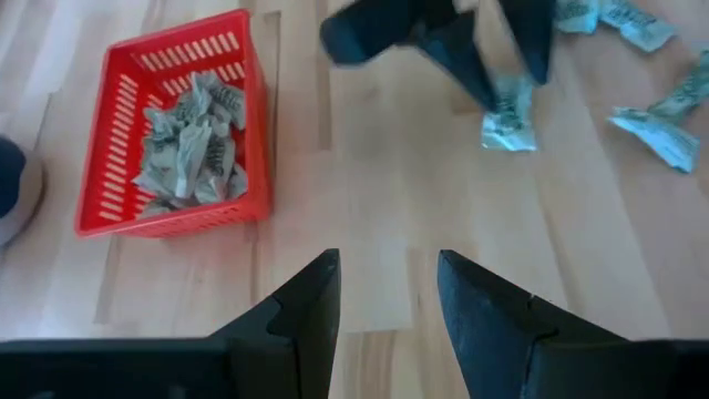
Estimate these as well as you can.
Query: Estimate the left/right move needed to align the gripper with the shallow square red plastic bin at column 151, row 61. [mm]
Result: Just about 169 mm to the left.
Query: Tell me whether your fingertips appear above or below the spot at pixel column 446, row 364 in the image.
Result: In the image, the fingertips are above the spot at pixel column 446, row 364.
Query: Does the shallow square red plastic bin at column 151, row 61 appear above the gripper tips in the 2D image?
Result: Yes.
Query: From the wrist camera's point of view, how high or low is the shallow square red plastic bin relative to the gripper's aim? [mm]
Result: Should be 64 mm up.
